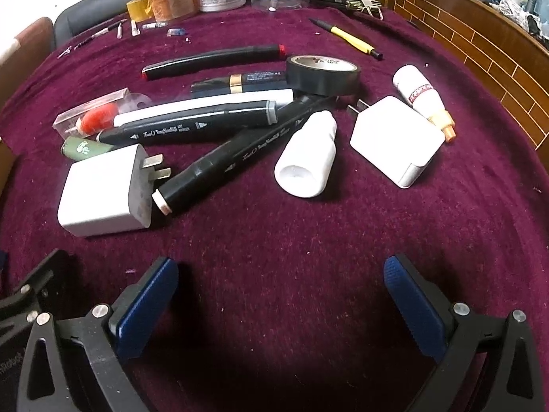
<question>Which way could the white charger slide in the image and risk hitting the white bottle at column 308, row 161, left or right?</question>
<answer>right</answer>
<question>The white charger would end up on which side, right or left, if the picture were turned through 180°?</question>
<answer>right</answer>
